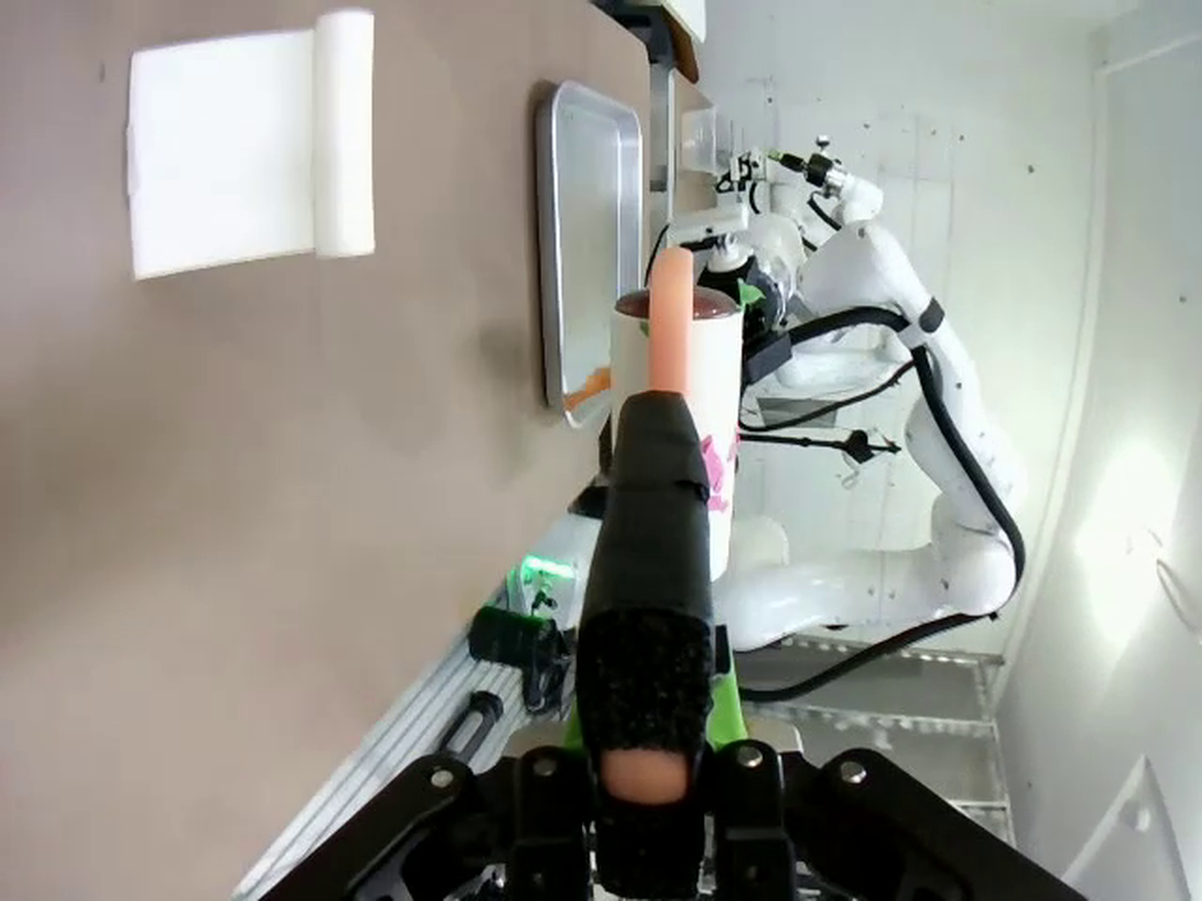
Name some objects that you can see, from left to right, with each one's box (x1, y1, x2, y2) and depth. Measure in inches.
- white paper roll: [314, 9, 376, 257]; 9.1 in
- silver metal tray: [537, 81, 642, 428]; 28.7 in
- white cylindrical container: [610, 287, 742, 580]; 7.1 in
- clear plastic container: [680, 107, 721, 175]; 71.9 in

